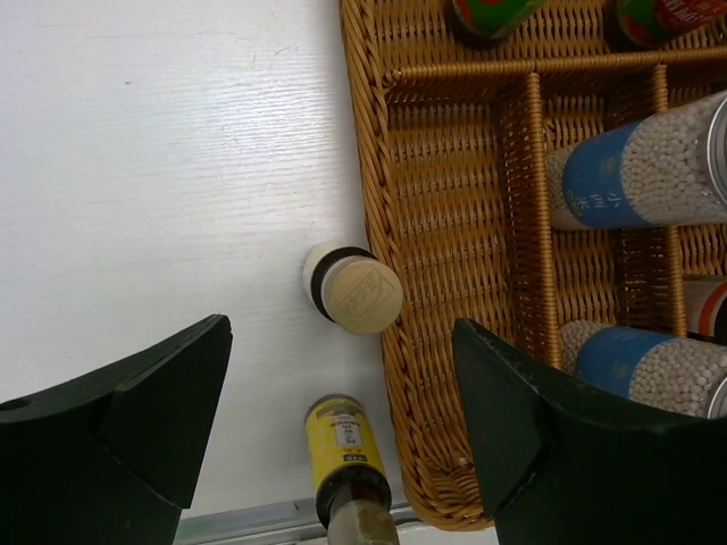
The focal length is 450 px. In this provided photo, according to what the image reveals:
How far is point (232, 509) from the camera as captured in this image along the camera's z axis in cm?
31.0

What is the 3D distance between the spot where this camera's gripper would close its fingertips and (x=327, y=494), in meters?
0.10

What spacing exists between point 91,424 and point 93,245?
0.25 metres

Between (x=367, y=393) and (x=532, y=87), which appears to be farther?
(x=367, y=393)

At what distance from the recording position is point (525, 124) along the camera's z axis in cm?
27.0

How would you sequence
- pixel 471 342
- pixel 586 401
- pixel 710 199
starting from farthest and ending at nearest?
pixel 710 199, pixel 471 342, pixel 586 401

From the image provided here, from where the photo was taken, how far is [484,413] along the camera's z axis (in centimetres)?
11.0

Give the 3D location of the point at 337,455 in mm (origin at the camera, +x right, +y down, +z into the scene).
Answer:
(-9, 91, 227)

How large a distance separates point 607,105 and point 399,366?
0.24 metres

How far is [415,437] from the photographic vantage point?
10.32 inches

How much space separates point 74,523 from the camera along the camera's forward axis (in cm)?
7.2

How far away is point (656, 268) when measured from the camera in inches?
11.55

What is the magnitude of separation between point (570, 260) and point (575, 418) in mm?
293

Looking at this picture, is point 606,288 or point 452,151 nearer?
point 452,151

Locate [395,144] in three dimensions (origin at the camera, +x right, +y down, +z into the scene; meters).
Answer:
(0.028, -0.090, 0.303)

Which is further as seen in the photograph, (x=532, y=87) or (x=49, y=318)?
(x=49, y=318)

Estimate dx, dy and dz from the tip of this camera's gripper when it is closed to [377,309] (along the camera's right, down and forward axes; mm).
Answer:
(14, -5, 11)

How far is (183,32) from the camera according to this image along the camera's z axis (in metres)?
0.28

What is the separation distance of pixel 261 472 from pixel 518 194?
25.8 centimetres

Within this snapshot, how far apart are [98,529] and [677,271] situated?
322 mm

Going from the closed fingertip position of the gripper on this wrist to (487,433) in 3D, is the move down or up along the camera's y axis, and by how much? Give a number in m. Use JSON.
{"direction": "down", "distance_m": 0.021}

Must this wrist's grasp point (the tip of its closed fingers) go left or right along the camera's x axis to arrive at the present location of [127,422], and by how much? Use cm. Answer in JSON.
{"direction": "left", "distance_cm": 3.7}

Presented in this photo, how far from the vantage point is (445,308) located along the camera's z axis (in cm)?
31.6

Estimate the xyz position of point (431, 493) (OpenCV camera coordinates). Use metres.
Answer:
(0.046, 0.130, 0.266)

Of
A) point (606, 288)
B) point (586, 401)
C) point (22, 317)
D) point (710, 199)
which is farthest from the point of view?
point (606, 288)

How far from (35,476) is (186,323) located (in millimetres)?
247

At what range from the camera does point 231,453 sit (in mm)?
308
